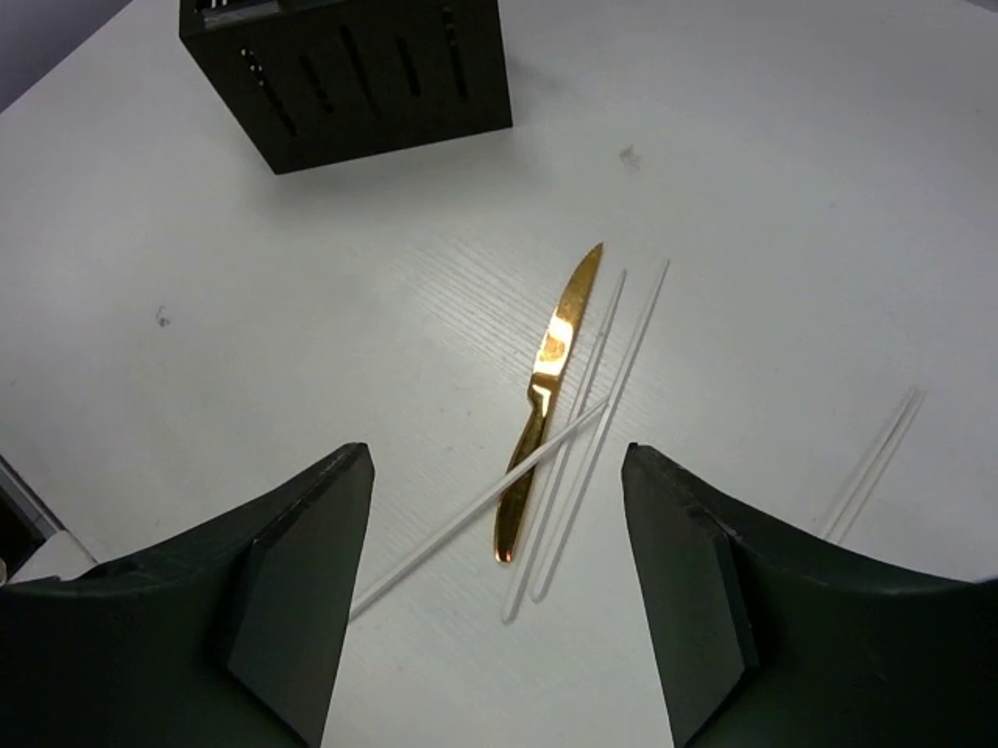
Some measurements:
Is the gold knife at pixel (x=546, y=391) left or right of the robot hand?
Right, judging by the image.

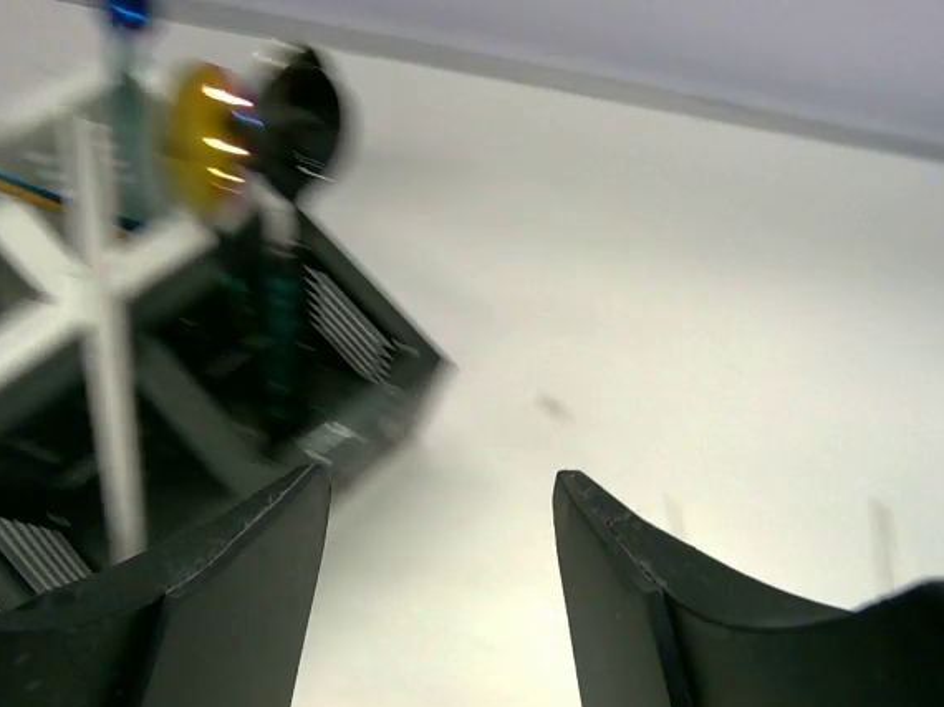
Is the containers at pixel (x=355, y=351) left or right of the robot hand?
Left, judging by the image.

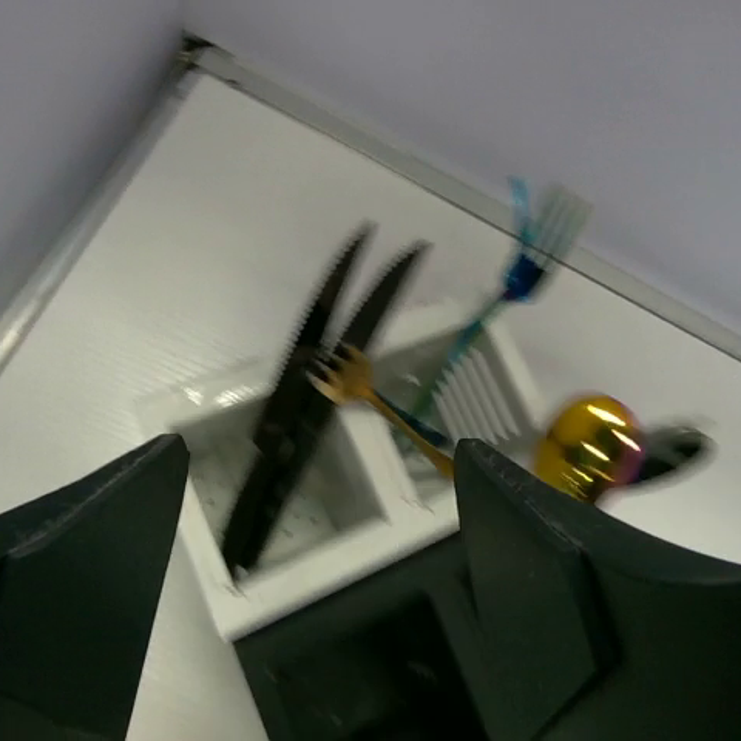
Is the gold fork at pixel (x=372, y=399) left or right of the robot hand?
Right, judging by the image.

